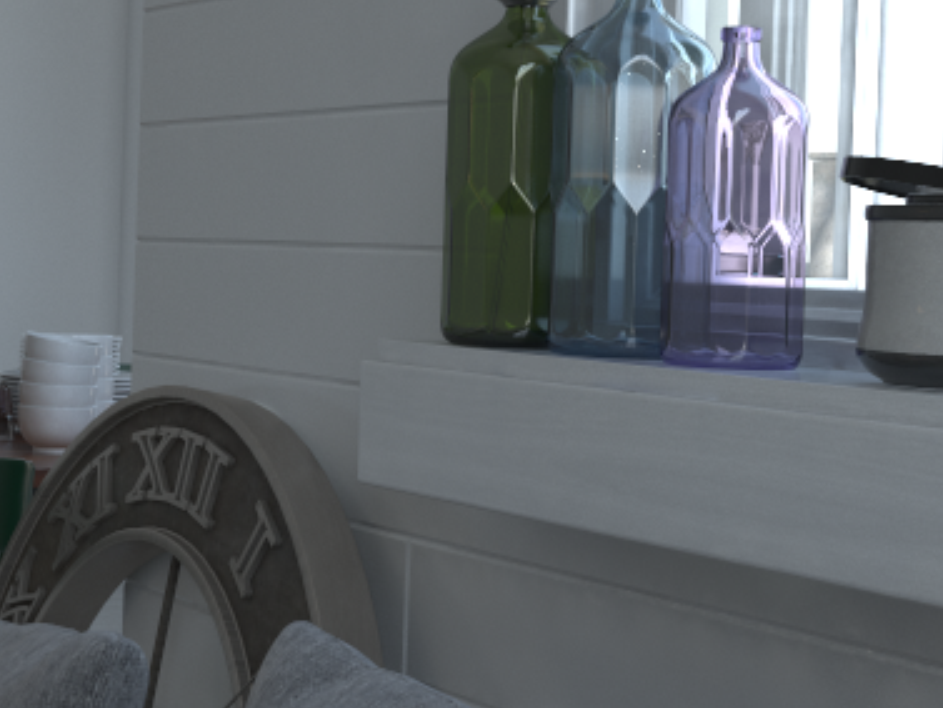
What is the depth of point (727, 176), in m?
1.69
